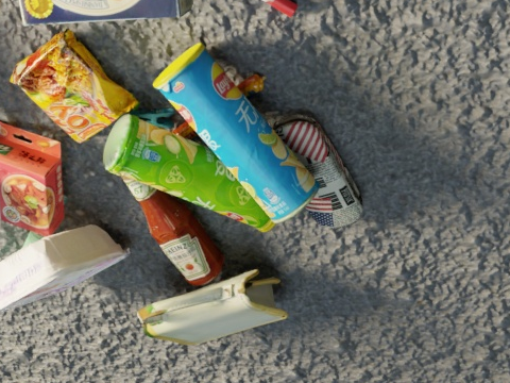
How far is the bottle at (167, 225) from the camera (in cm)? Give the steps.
Edges: (125, 177), (205, 284)
Actual size across the view ≈ 16.7 cm
Apparent size = √((205 - 125)² + (284 - 177)²) = 134 px
Focal length ≈ 970 px
Depth = focal length × actual size / apparent size = 970 × 16.7 / 134 = 120.9 cm
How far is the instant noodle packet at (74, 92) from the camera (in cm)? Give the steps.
Edges: (35, 51), (107, 127)
Actual size across the view ≈ 12.3 cm
Apparent size = √((107 - 35)² + (127 - 51)²) = 105 px
Depth = focal length × actual size / apparent size = 970 × 12.3 / 105 = 113.6 cm
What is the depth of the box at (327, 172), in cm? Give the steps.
Edges: (296, 112), (343, 226)
Actual size across the view ≈ 14.6 cm
Apparent size = √((343 - 296)² + (226 - 112)²) = 123 px
Depth = focal length × actual size / apparent size = 970 × 14.6 / 123 = 115.1 cm
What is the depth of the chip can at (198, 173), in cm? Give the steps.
Edges: (102, 152), (273, 223)
Actual size across the view ≈ 21.7 cm
Apparent size = √((273 - 102)² + (223 - 152)²) = 185 px
Depth = focal length × actual size / apparent size = 970 × 21.7 / 185 = 113.8 cm
